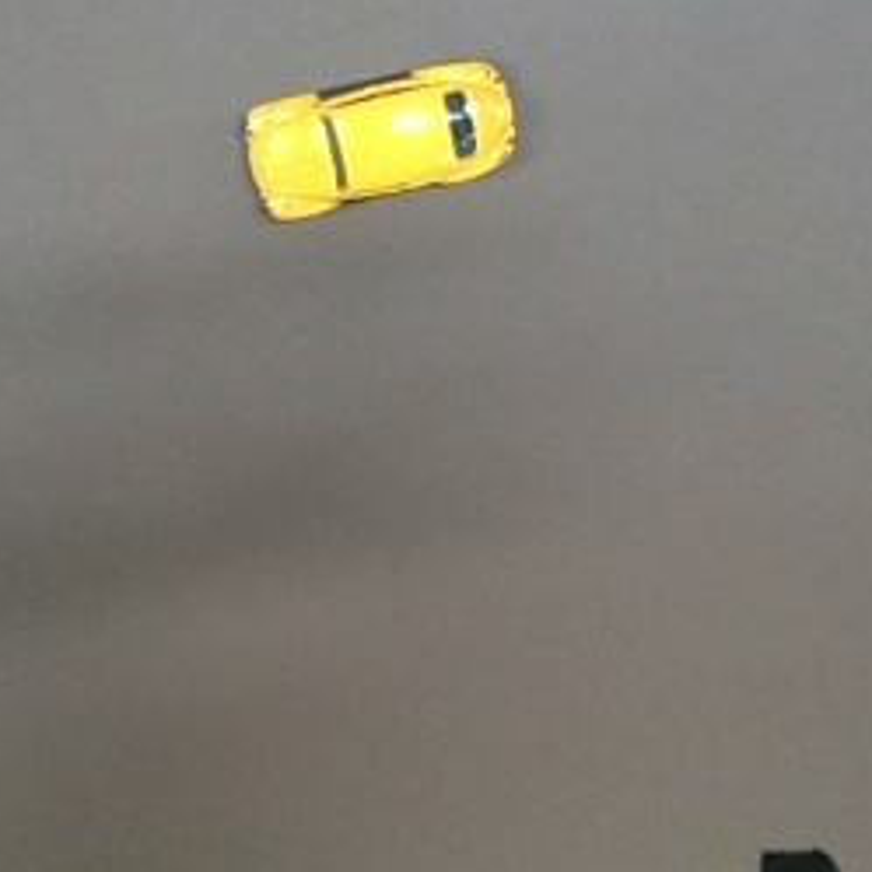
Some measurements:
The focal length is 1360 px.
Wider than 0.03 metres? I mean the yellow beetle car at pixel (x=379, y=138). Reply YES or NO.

YES

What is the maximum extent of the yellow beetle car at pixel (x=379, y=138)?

0.103 metres

